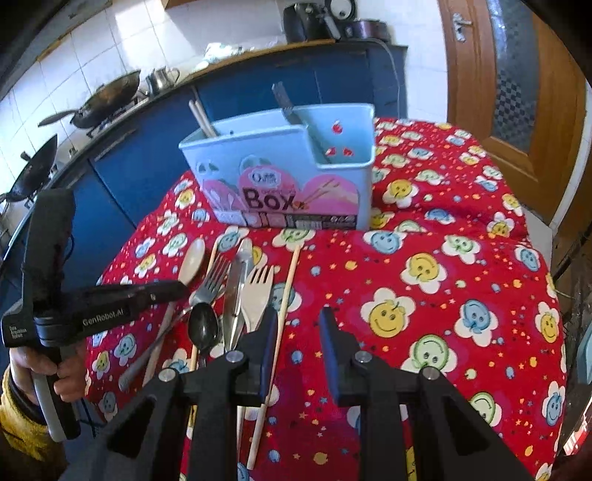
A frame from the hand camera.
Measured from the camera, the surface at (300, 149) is 6 in away.
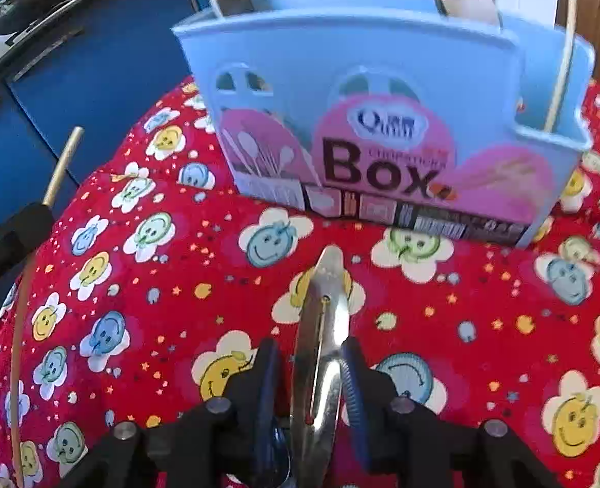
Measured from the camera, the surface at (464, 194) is 5 in away.
